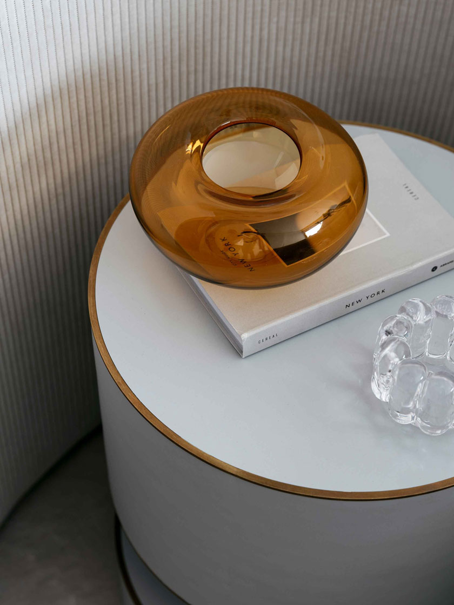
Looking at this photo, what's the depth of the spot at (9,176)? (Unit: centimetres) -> The spot at (9,176) appears at a camera distance of 100.1 centimetres.
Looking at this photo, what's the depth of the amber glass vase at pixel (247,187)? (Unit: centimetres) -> The amber glass vase at pixel (247,187) appears at a camera distance of 94.6 centimetres.
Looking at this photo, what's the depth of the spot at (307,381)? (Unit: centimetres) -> The spot at (307,381) appears at a camera distance of 89.1 centimetres.
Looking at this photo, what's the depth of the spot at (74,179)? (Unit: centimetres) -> The spot at (74,179) appears at a camera distance of 108.7 centimetres.
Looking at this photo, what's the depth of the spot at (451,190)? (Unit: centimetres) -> The spot at (451,190) appears at a camera distance of 104.6 centimetres.
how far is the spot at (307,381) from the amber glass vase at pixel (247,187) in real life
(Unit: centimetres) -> The vector from the amber glass vase at pixel (247,187) to the spot at (307,381) has a length of 18.5 centimetres.
